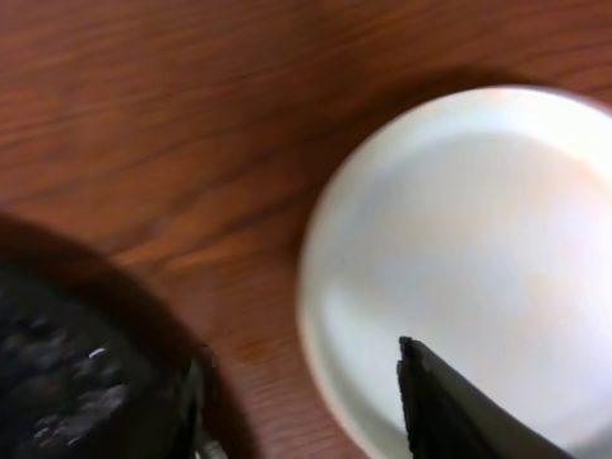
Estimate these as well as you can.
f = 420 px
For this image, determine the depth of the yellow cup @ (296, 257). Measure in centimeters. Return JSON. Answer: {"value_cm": null}
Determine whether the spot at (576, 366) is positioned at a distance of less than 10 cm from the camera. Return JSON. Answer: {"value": false}
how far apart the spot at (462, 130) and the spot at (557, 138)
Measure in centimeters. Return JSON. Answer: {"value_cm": 5.0}
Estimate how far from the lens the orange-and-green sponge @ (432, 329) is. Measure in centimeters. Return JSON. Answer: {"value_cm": null}
